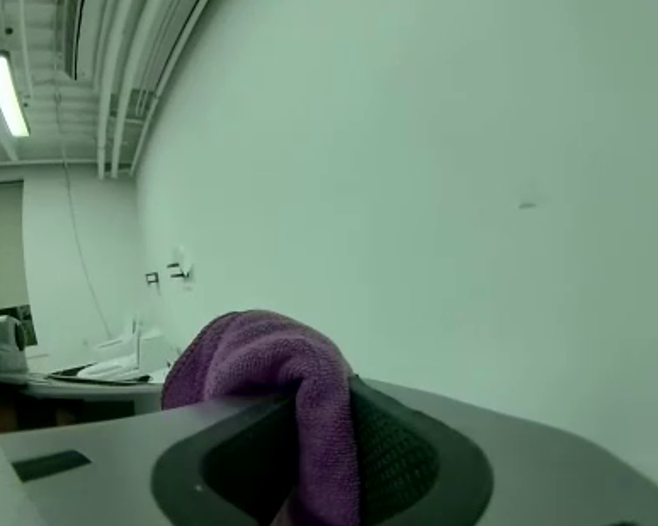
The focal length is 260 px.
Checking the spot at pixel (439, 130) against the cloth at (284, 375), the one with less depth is the cloth at (284, 375).
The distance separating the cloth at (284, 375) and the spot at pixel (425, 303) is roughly 18.2 inches.
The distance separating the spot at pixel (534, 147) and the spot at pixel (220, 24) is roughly 64.0 inches.
